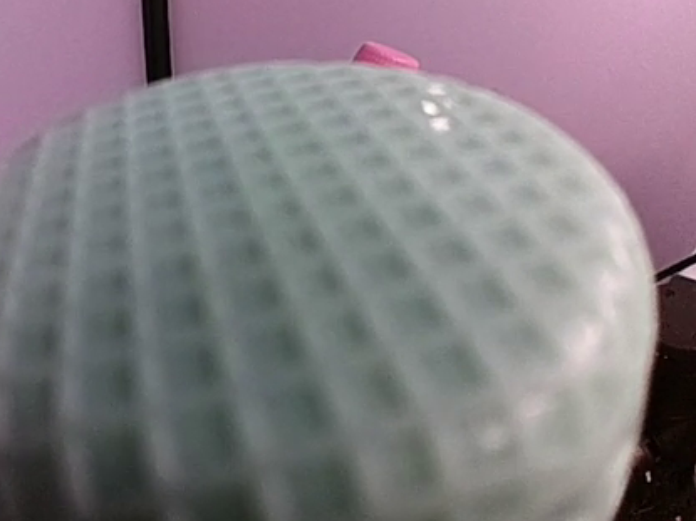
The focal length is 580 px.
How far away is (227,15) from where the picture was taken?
30.67 inches

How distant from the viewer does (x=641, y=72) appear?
2.107 ft

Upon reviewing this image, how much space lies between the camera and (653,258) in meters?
0.725

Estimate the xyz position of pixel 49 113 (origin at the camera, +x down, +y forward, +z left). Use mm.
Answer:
(-184, 628, 365)

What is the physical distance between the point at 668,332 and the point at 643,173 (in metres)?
0.495

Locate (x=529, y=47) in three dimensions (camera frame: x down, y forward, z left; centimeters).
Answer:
(-26.9, 67.7, -23.3)

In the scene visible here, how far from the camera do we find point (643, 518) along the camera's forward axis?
1.743ft

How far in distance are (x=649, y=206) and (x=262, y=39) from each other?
0.585 metres

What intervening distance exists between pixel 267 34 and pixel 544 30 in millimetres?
381

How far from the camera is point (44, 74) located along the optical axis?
61.2 cm

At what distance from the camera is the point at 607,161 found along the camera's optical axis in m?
0.699

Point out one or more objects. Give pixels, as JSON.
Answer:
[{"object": "blurred mic", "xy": [289, 367]}]

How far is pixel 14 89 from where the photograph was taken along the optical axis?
1.862ft

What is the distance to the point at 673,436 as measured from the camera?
30.2cm
